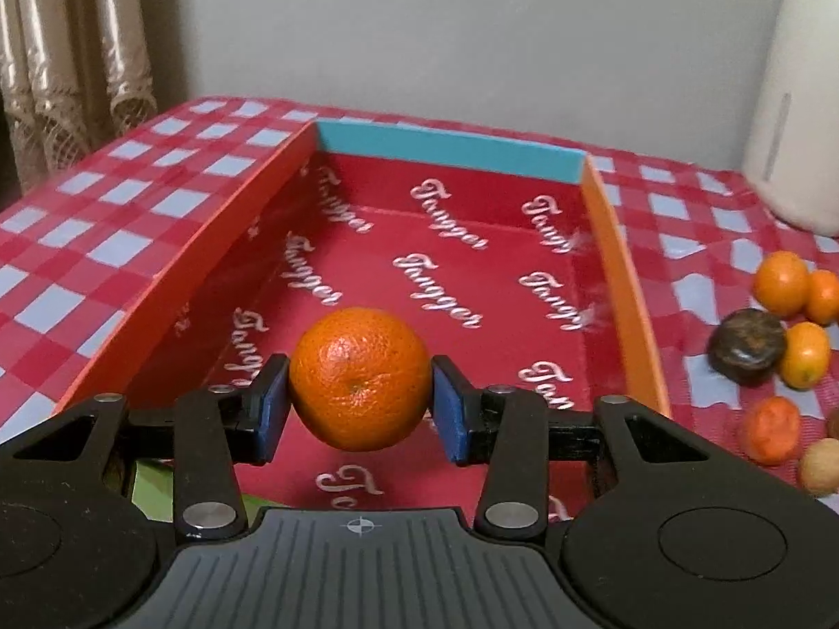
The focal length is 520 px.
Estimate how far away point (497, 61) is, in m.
0.475
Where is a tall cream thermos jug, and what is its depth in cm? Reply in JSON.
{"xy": [800, 181], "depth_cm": 29.5}
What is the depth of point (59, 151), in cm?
52.6
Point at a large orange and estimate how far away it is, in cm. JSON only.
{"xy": [359, 370], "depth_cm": 12.6}
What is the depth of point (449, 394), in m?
0.114
